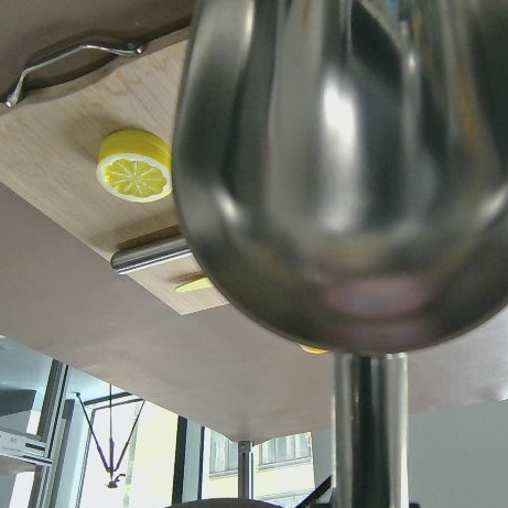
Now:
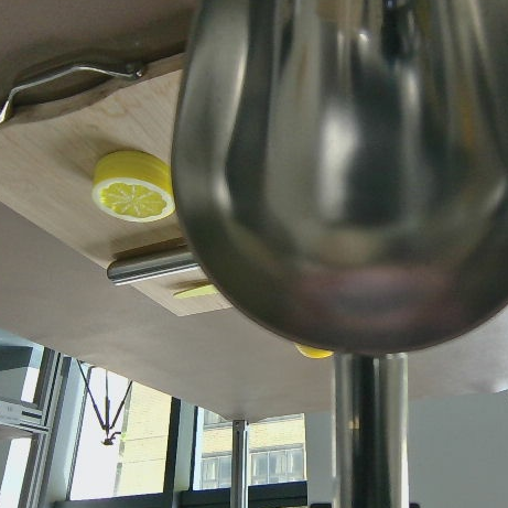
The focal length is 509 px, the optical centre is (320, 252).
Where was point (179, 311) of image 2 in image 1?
[181, 308]
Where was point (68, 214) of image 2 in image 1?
[74, 201]
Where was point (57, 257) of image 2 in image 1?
[63, 253]
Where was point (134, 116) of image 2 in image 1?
[136, 92]
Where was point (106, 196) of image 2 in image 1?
[109, 175]
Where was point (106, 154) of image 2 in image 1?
[109, 134]
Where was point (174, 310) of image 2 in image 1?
[177, 307]
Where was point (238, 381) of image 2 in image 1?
[242, 394]
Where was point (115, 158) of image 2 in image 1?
[118, 136]
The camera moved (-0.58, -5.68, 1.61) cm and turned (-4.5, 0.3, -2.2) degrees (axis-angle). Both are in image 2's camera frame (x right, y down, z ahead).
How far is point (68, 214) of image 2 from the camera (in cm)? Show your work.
Same point in image 1: (74, 201)
Lens distortion: small
Without the rotation = (74, 201) rotated by (4.5, -0.3, 2.2) degrees = (71, 150)
Parallax in y = 150 − 214 = -64 px
Pixels from centre = 150 − 252 = -102 px
Depth = (focal length × move down − pixels from centre × move ahead) / parallax = (509 × (-5.68) − (-102) × 1.61) / (-64) = (-2891.12 − (-164.22)) / (-64) = -2726.9 / (-64) = 42.6 cm
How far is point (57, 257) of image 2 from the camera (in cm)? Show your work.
Same point in image 1: (63, 253)
Lens distortion: small
Without the rotation = (63, 253) rotated by (4.5, -0.3, 2.2) degrees = (60, 203)
Parallax in y = 203 − 257 = -54 px
Pixels from centre = 203 − 252 = -49 px
Depth = (focal length × move down − pixels from centre × move ahead) / parallax = (509 × (-5.68) − (-49) × 1.61) / (-54) = (-2891.12 − (-78.89)) / (-54) = -2812.23 / (-54) = 52.1 cm
